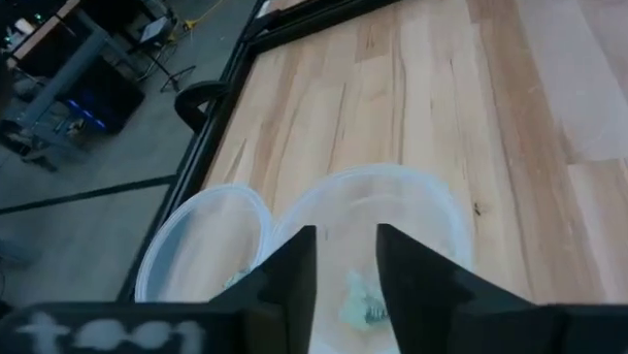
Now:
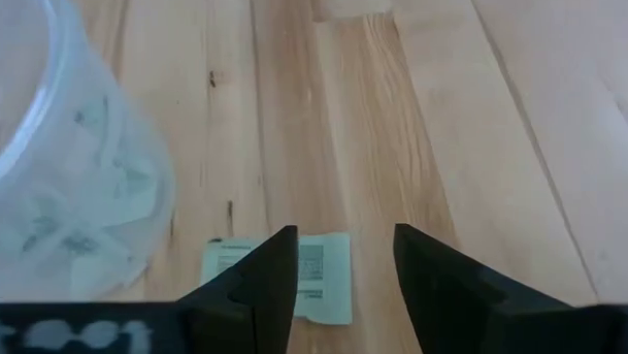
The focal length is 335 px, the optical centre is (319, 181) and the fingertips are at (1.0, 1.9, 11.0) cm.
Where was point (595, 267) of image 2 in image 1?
out of view
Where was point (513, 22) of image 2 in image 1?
out of view
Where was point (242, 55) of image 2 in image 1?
[501, 191]
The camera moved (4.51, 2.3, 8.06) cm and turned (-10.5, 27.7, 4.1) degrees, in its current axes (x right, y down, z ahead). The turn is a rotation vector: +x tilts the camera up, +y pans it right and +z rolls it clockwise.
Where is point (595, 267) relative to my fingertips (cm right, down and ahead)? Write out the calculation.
In image 1: out of view, so can't triangulate
Estimated depth ≈ 12.6 cm
Right of the camera = (x − centre x) × depth ÷ focal length = (595 − 319) × 12.6 ÷ 335 = 10.4 cm
Down from the camera = (y − centre y) × depth ÷ focal length = (267 − 181) × 12.6 ÷ 335 = 3.2 cm
Offset = (right, down, depth) − fingertips = (10.4, 3.2, 12.6) − (1.0, 1.9, 11.0) = (9.4, 1.3, 1.6) cm
Between the fingers? no
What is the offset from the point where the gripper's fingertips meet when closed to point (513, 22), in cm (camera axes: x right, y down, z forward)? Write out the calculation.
In image 1: out of view, so can't triangulate
Estimated depth ≈ 17.5 cm
Right of the camera ≈ 10.3 cm
Down from the camera ≈ -8.4 cm
Offset = (right, down, depth) − fingertips = (10.3, -8.4, 17.5) − (1.0, 1.9, 11.0) = (9.3, -10.3, 6.5) cm
Between the fingers? no
